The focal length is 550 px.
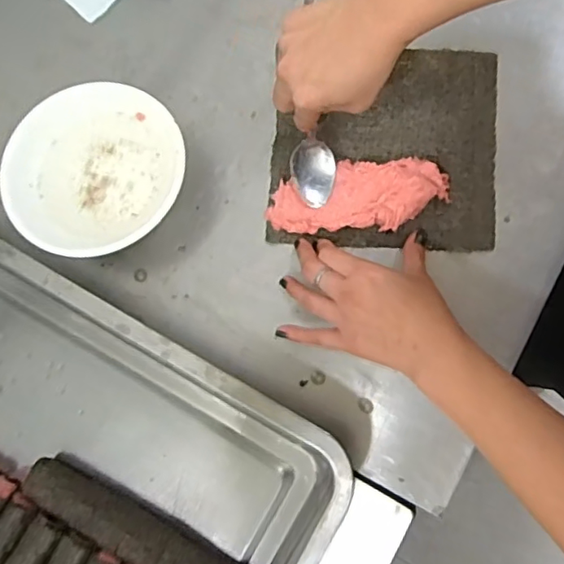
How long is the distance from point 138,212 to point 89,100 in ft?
0.349

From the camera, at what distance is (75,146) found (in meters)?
0.520

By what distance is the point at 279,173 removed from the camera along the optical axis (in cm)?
50.3

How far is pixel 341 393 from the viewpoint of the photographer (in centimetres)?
46.6

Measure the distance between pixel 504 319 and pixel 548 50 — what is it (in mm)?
253

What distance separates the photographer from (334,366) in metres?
0.470

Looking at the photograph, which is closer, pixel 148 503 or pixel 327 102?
pixel 327 102

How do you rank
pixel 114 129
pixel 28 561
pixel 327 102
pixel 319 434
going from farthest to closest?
pixel 114 129, pixel 28 561, pixel 319 434, pixel 327 102

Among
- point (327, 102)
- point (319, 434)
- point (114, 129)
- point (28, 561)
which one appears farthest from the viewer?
point (114, 129)

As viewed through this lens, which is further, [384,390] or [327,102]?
[384,390]

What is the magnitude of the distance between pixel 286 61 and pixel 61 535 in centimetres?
38.5

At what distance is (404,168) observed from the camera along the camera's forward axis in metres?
0.459

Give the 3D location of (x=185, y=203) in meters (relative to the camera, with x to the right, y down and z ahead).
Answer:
(-0.080, -0.072, 0.517)

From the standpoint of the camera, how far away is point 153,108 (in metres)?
0.491

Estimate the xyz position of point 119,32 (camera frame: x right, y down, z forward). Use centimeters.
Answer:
(-14.7, -23.7, 54.5)

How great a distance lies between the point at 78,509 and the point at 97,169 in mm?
271

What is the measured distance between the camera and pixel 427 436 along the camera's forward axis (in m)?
0.449

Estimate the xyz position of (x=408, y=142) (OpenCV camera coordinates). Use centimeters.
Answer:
(11.5, -12.6, 47.7)

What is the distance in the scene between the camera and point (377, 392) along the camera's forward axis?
461 millimetres

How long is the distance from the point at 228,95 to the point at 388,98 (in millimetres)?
149

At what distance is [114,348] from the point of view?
0.509 metres

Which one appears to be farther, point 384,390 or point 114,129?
point 114,129

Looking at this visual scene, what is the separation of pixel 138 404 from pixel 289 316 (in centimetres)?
13.9
